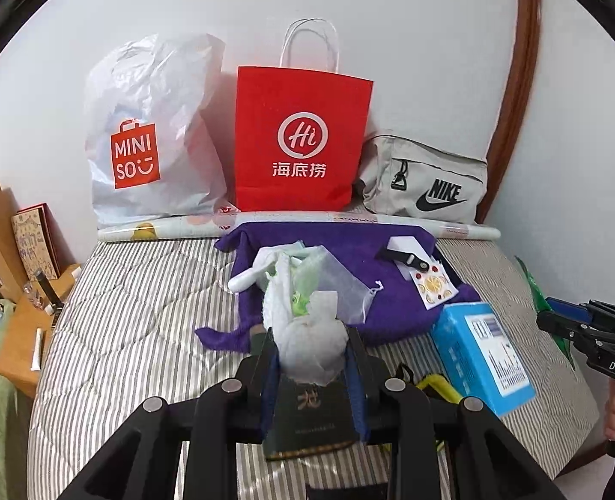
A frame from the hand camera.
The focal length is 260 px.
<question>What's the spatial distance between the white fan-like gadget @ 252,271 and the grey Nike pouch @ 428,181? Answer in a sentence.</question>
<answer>It comes to 401mm.</answer>
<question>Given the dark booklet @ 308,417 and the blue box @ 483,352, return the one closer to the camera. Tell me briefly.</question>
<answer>Closer: the dark booklet</answer>
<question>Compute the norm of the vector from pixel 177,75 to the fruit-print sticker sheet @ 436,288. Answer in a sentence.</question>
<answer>I get 506mm.</answer>
